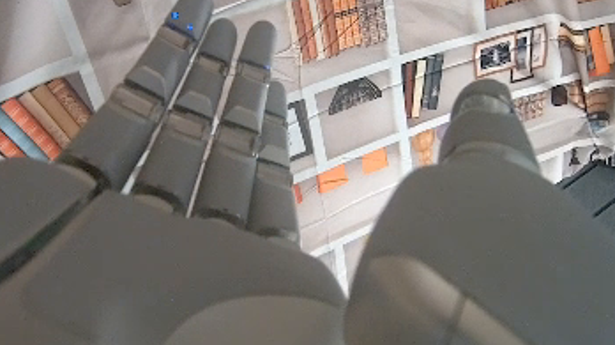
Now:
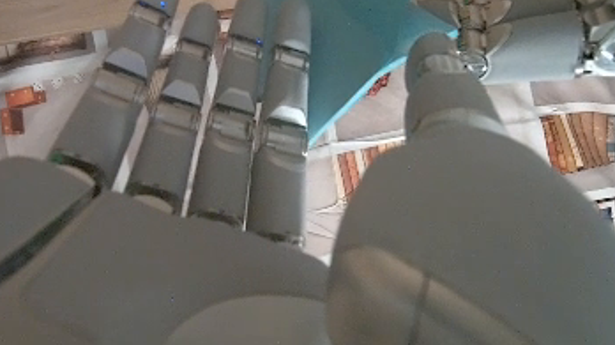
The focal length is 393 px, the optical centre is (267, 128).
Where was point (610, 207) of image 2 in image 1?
[526, 37]
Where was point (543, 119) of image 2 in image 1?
out of view
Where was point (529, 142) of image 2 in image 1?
out of view
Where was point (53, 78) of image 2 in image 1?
out of view
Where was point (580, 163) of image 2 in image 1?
out of view
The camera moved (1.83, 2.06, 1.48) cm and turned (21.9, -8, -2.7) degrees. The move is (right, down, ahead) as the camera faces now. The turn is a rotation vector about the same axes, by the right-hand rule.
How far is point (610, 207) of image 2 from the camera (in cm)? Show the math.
Same point in image 1: (526, 37)
Lens distortion: small, but non-square pixels can throw off triangulation
Estimated depth ≈ 73.6 cm
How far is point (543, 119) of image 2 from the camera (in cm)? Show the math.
Same point in image 1: out of view, so can't triangulate
Estimated depth ≈ 71.9 cm
